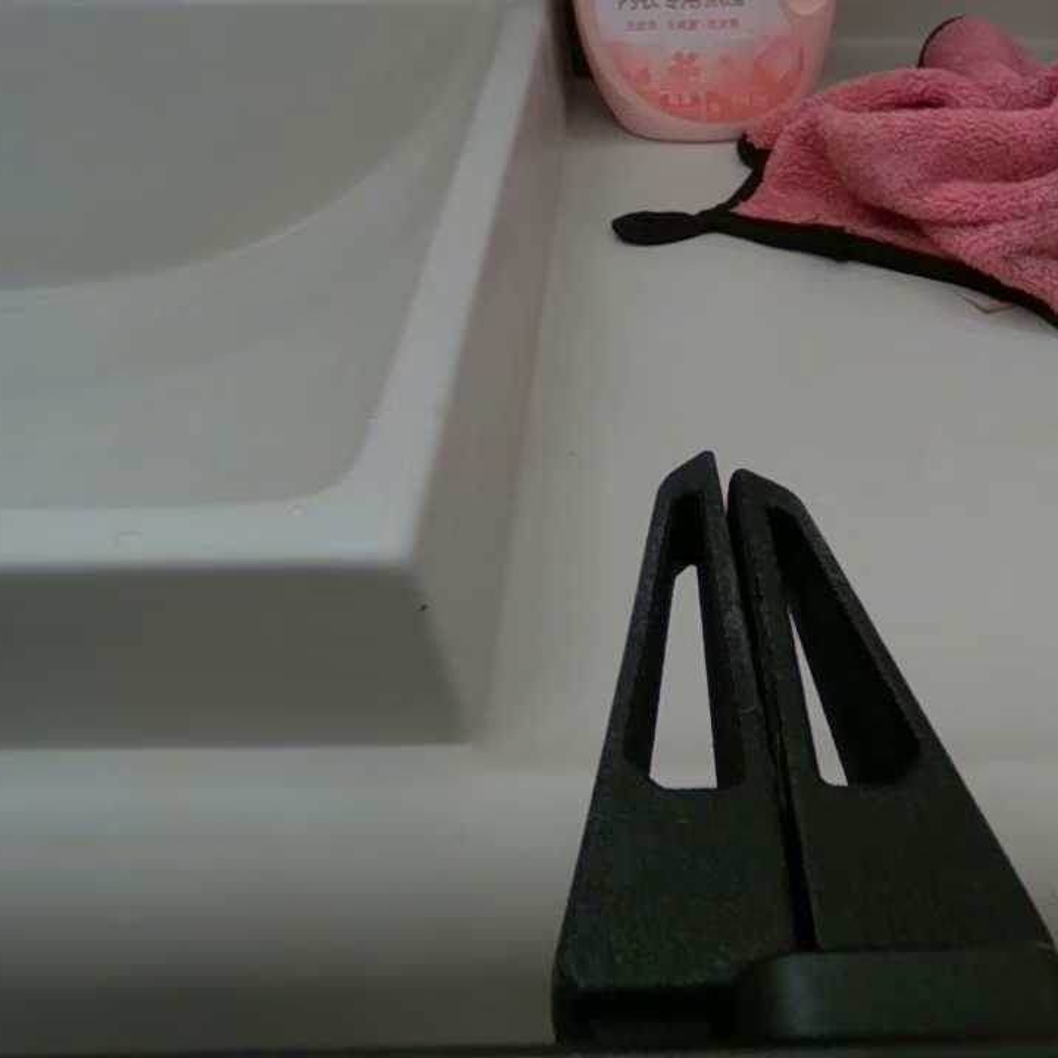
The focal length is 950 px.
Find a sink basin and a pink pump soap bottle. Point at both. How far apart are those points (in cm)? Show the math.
Sink basin: pixel (185, 215), depth ≈ 41.7 cm
Pink pump soap bottle: pixel (701, 63), depth ≈ 38.4 cm
Difference across the image ≈ 23.5 cm
Depth difference = 41.7 − 38.4 = 3.3 cm
Distance = √(difference across the image² + depth difference²) = √(23.5² + 3.3²) = 23.7 cm
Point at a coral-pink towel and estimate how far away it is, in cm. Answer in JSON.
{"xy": [989, 174], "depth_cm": 30.1}
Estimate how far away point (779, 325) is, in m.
0.306
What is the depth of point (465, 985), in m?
0.174
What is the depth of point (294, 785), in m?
0.186
